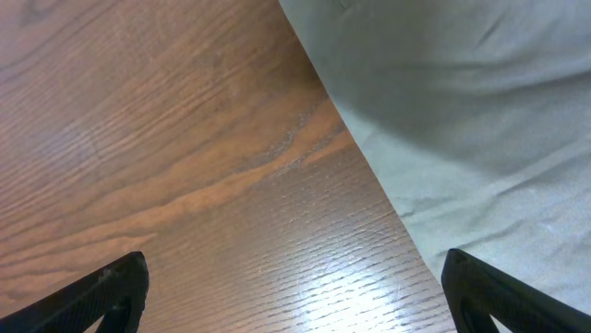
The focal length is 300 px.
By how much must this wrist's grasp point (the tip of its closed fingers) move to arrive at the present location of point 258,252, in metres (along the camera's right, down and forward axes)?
(-0.026, 0.030, 0.128)

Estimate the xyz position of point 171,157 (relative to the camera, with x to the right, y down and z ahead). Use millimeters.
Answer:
(-98, -6, 242)

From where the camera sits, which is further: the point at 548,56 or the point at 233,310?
the point at 233,310

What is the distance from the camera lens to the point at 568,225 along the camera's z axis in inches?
6.06

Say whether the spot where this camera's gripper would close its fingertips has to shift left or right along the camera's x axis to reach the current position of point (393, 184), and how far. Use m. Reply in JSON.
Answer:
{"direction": "right", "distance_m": 0.062}

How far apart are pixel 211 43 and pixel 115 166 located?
0.447 feet

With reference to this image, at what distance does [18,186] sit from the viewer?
29.9 cm

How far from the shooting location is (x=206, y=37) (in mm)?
227

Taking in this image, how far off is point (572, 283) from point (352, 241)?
117mm

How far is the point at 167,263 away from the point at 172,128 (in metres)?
0.112

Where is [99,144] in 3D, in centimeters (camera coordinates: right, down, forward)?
(-17.2, -1.8, 26.4)

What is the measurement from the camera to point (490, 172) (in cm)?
16.1

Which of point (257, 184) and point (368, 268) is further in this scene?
point (257, 184)

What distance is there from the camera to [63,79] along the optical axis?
0.273 m

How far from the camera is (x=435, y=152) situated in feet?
0.557

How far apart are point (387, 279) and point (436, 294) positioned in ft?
0.099

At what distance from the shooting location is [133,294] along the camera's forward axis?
91 millimetres

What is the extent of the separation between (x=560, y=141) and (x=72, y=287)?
209 mm

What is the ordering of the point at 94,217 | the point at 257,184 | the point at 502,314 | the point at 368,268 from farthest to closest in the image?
the point at 94,217 > the point at 257,184 > the point at 368,268 > the point at 502,314

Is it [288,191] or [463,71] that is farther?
[288,191]

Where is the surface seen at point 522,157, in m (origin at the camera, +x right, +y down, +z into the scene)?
(0.120, -0.004, 0.156)

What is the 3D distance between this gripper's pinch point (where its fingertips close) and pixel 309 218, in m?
0.115

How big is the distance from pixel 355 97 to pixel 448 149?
0.062 m

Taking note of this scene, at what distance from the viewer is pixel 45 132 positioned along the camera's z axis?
0.930ft

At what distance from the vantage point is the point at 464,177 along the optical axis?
166mm

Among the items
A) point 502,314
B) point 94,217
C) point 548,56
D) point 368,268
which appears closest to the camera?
point 502,314

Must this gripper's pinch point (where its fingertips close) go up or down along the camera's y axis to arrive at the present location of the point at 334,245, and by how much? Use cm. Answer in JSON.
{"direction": "down", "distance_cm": 2.0}
